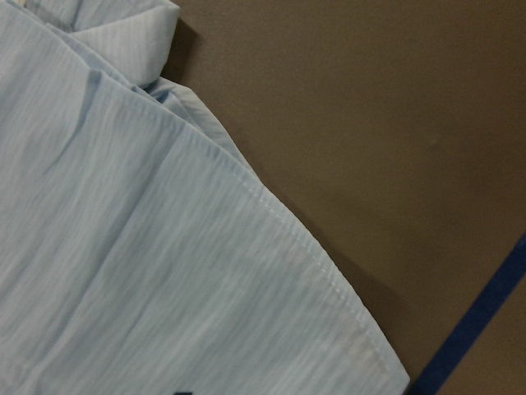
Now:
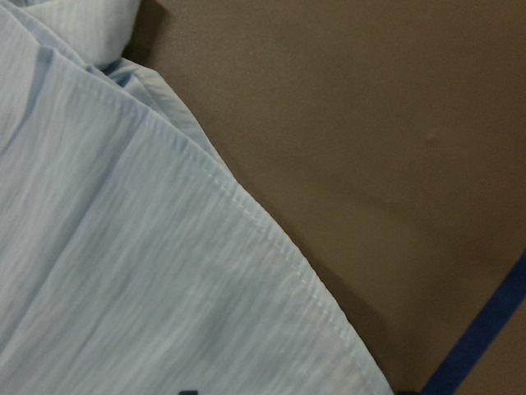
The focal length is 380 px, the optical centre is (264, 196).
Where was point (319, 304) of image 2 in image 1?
[337, 291]
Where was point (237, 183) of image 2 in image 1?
[263, 186]
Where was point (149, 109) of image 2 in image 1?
[186, 123]
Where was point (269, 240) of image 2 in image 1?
[292, 235]
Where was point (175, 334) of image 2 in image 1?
[212, 318]
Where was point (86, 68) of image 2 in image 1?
[131, 88]
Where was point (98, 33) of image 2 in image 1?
[140, 57]
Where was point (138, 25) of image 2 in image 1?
[172, 48]
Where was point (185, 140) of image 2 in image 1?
[217, 148]
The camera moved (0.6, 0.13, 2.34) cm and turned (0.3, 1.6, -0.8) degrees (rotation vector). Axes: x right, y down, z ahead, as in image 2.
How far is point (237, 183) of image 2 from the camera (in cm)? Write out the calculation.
Same point in image 1: (263, 186)
Lens distortion: small
Without the rotation = (263, 186) rotated by (-0.3, -1.6, 0.8) degrees = (253, 188)
Parallax in x = 253 − 237 = 16 px
Pixels from centre = 253 − 264 = -11 px
Depth = (focal length × move right − pixels from centre × move ahead) ÷ parallax = (380 × 0.6 − (-11) × 2.34) ÷ 16 = (228 − (-25.74)) ÷ 16 = 253.74 ÷ 16 = 15.9 cm
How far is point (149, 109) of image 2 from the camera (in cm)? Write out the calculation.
Same point in image 1: (186, 123)
Lens distortion: small
Without the rotation = (186, 123) rotated by (-0.3, -1.6, 0.8) degrees = (176, 123)
Parallax in x = 176 − 149 = 27 px
Pixels from centre = 176 − 264 = -88 px
Depth = (focal length × move right − pixels from centre × move ahead) ÷ parallax = (380 × 0.6 − (-88) × 2.34) ÷ 27 = (228 − (-205.92)) ÷ 27 = 433.92 ÷ 27 = 16.1 cm
